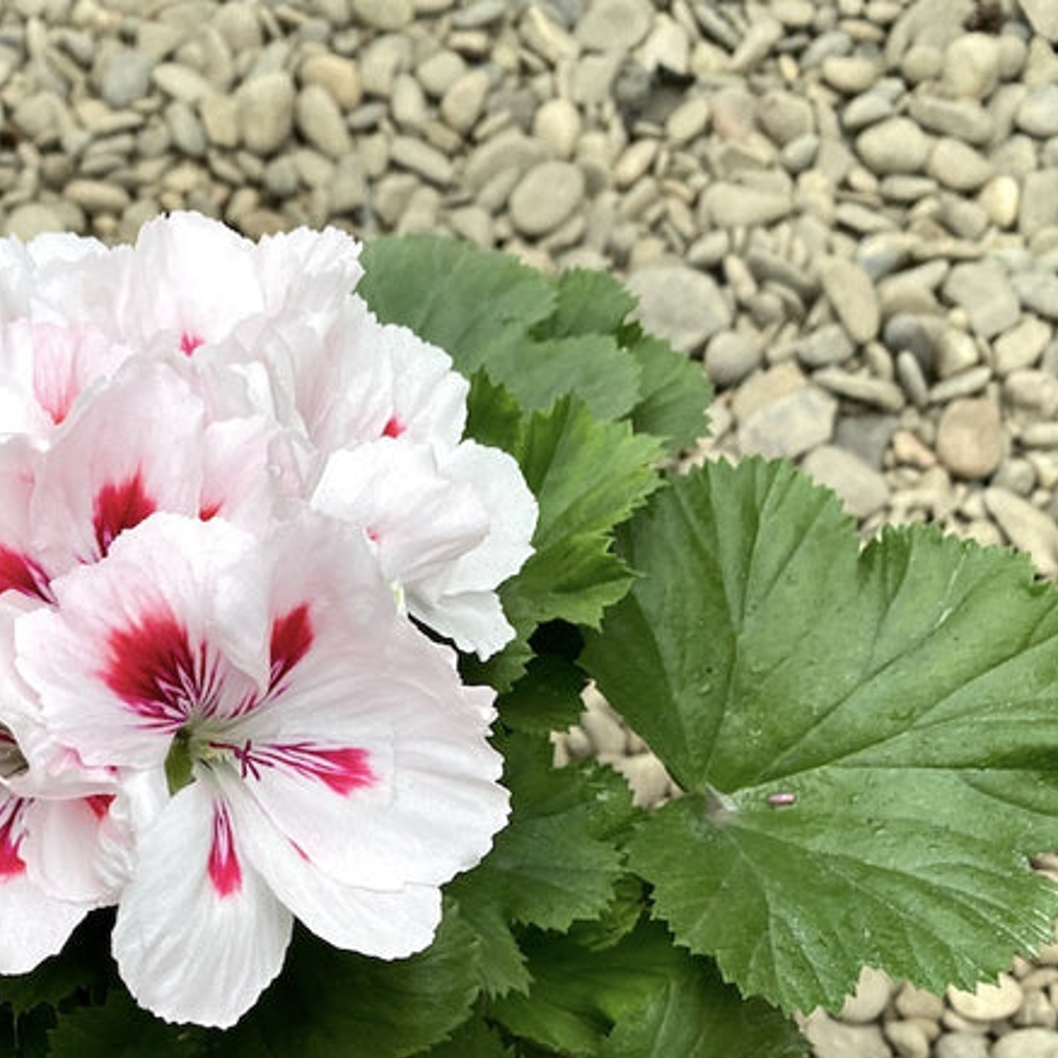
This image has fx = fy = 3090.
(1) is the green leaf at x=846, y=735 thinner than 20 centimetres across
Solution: Yep
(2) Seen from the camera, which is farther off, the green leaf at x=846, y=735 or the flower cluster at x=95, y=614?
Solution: The green leaf is deeper.
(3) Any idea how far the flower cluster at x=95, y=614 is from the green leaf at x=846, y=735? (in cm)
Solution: It's about 19 centimetres.
